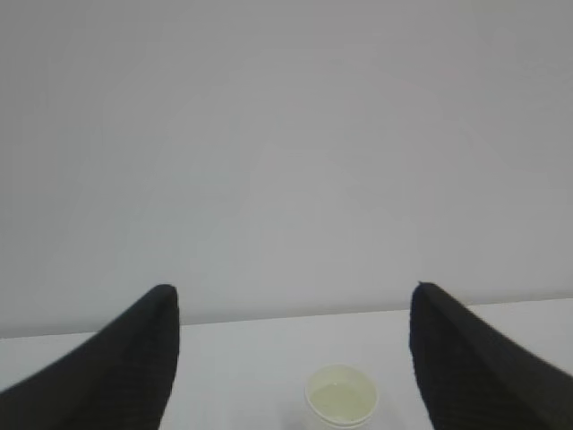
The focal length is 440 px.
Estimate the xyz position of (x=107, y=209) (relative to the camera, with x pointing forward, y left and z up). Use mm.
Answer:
(572, 231, -11)

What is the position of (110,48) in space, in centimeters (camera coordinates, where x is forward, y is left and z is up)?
(49.1, 19.5, 16.8)

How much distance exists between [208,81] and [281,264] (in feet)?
0.924

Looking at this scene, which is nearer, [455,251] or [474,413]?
[474,413]

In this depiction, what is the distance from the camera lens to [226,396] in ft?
1.672

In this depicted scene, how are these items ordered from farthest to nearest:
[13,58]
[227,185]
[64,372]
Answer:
[227,185] → [13,58] → [64,372]

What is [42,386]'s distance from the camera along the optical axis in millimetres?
71

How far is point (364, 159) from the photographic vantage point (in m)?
0.593

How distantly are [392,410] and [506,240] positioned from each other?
338 mm

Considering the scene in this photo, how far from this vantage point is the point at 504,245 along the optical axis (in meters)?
0.691

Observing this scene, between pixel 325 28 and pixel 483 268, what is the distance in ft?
1.474

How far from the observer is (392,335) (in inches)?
24.73

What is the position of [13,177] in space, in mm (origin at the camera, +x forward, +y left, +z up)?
(536, 329, 27)

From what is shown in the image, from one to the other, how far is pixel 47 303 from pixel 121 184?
210 millimetres

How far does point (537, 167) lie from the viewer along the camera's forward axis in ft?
2.086

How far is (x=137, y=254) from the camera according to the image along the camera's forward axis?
0.610 m

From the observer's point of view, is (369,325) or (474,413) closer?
(474,413)

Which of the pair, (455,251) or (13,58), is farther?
(455,251)

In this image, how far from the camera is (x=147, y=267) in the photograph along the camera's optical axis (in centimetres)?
62.0

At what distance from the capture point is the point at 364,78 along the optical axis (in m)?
0.546

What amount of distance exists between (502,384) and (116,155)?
21.10 inches

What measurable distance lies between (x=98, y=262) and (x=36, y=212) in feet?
0.330

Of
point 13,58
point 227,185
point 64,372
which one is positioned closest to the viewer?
point 64,372
